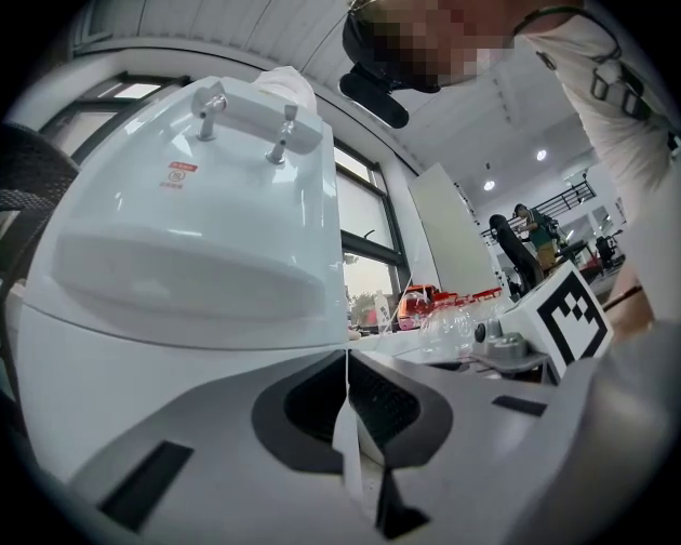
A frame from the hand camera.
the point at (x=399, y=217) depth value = 1.6 metres
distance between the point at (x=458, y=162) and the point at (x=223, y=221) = 3.5 metres
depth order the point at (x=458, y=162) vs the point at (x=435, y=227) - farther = the point at (x=458, y=162)
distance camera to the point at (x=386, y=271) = 1.5 metres
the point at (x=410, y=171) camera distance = 2.1 metres
